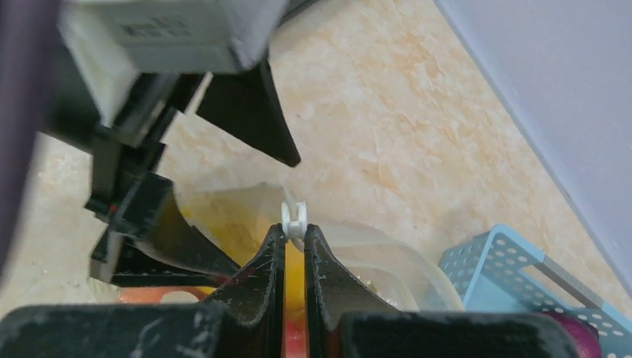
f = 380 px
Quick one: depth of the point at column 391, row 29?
about 530 millimetres
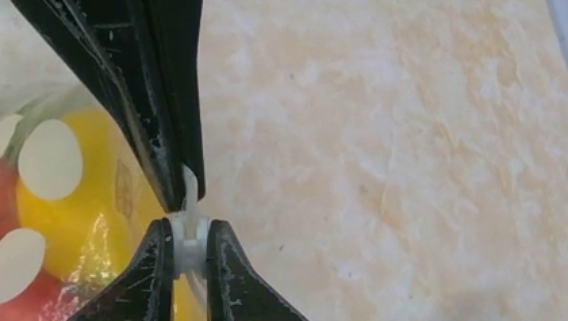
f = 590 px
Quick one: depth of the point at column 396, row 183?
about 470 millimetres
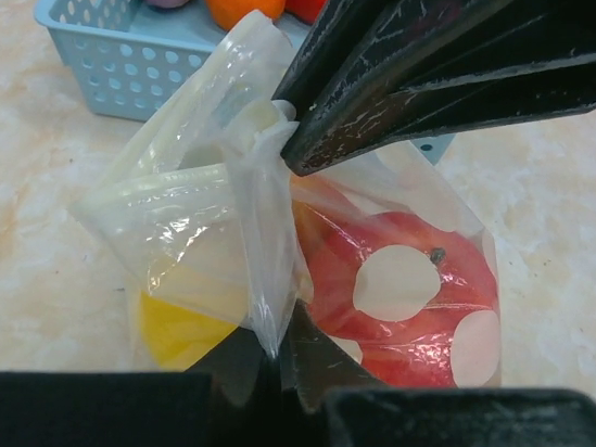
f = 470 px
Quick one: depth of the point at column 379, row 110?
about 113 millimetres
